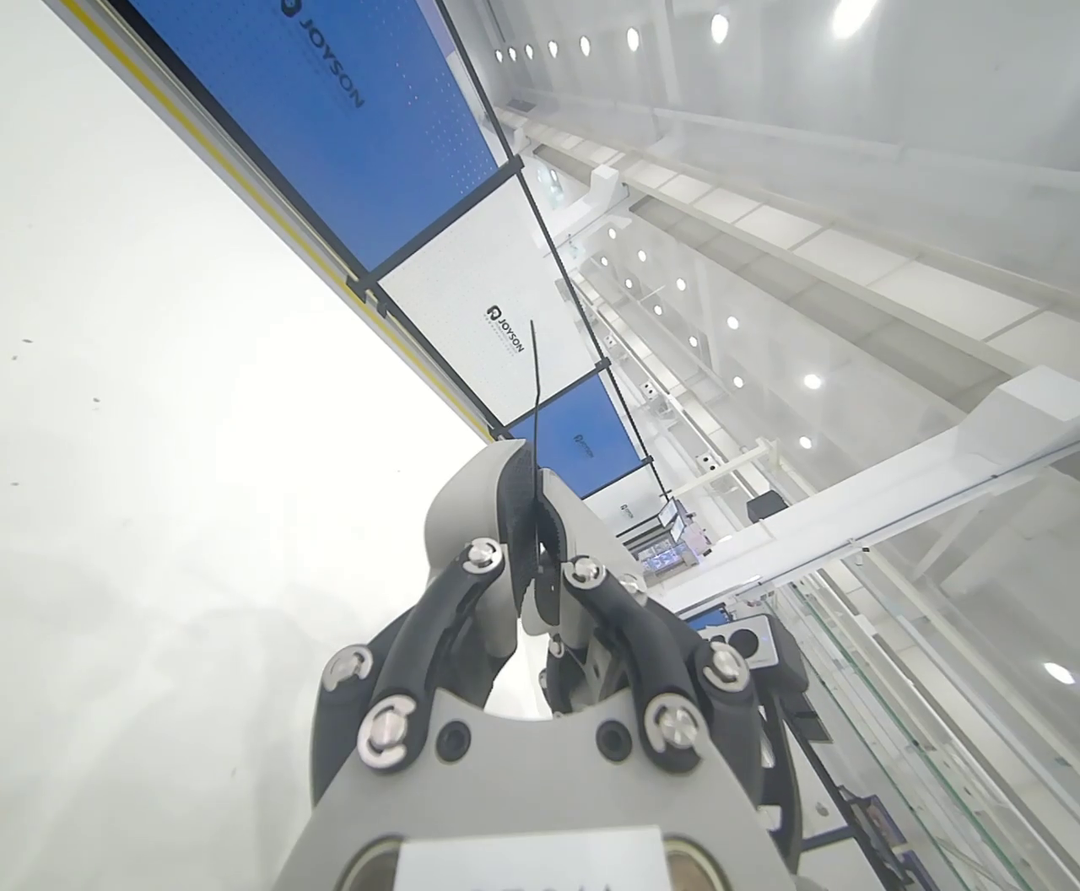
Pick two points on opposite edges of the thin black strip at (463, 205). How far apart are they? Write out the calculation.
Actual size ≈ 103.0 cm
Endpoints: (357, 288), (522, 160)
Size in pixels = √((522 − 357)² + (288 − 160)²) = 209 px
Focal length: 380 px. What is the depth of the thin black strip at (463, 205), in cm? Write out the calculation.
Depth = focal length × actual size / size in pixels = 380 × 103.0 / 209 = 187.3 cm
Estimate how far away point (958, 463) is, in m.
2.956
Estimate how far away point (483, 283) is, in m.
2.149
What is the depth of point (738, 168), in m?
5.036
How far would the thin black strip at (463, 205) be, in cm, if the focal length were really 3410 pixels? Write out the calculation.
Depth = focal length × actual size / size in pixels = 3410 × 103.0 / 209 = 1680.5 cm
